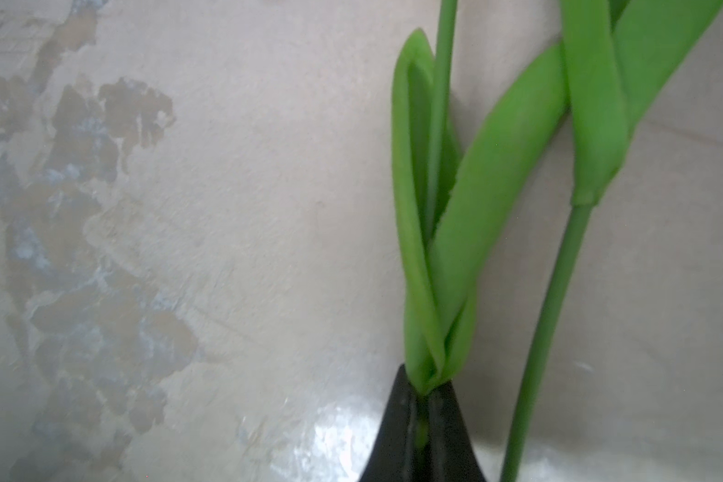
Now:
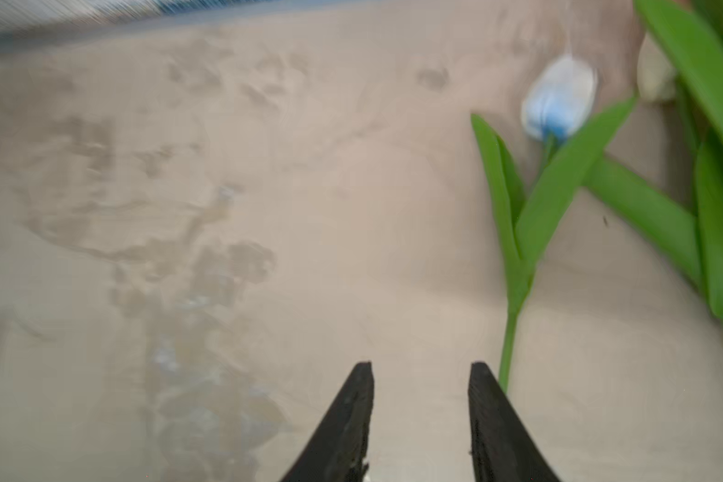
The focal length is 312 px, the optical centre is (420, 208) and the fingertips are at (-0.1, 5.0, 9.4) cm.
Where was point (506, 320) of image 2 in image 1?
[567, 217]
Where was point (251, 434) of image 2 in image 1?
[155, 360]
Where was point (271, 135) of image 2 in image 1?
out of view
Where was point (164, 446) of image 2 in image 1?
[44, 366]
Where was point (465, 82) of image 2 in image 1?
out of view
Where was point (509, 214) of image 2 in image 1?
[605, 7]
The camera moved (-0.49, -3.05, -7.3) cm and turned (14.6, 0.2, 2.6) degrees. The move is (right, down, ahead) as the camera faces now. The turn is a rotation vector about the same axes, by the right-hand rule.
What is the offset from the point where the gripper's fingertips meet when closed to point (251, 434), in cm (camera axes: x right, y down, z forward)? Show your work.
Match in image 1: (155, 360)
Lens distortion: small
With the camera's turn undone = (155, 360) rotated by (-14.6, -0.2, -2.6) degrees = (113, 492)
Shift in x = 113 - 251 = -138 px
Pixels from centre = 113 - 420 = -307 px
Depth = (focal length · move right - pixels from centre · move ahead) / shift = (312 · (-0.49) - (-307) · (-7.3)) / (-138) = (-152.88 - 2241.1) / (-138) = -2393.98 / (-138) = 17.3 cm
Right of the camera ≈ -9.4 cm
Down from the camera ≈ 11.8 cm
Offset = (right, down, depth) - fingertips = (-9.4, 11.8, 17.3) - (-0.1, 5.0, 9.4) = (-9.3, 6.8, 7.9) cm
Between the fingers? no
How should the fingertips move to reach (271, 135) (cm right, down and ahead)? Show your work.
Match in image 1: out of view, so can't triangulate
Depth by eye ≈ 22.2 cm
Right of the camera ≈ -10.7 cm
Down from the camera ≈ -4.9 cm
Offset = (right, down, depth) - fingertips = (-10.7, -4.9, 22.2) - (-0.1, 5.0, 9.4) = (-10.6, -9.9, 12.8) cm
Between the fingers? no
